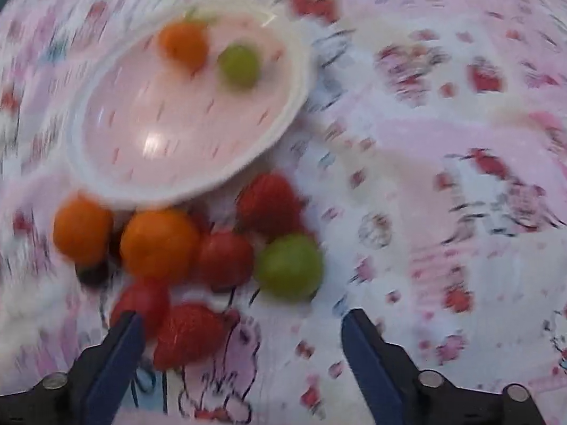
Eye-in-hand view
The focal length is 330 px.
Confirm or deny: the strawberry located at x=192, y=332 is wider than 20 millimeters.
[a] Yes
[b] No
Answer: a
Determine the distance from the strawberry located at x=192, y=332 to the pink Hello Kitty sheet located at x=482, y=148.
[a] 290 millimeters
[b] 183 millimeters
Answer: b
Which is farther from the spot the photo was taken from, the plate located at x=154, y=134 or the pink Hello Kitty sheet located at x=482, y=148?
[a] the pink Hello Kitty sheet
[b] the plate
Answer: b
